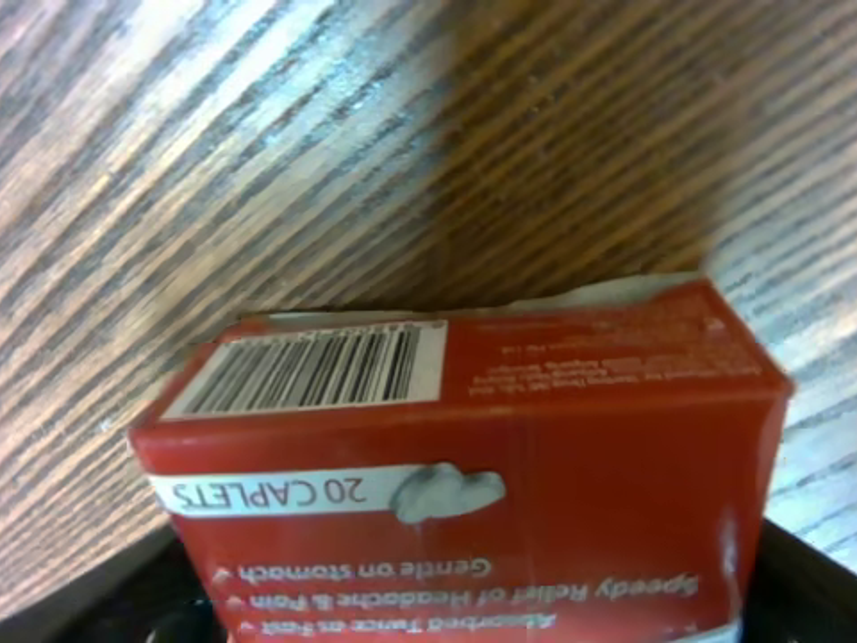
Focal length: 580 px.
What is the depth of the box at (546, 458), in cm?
6.2
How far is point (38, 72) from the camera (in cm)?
7.2
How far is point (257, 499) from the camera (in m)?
0.06
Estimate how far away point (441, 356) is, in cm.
7.0
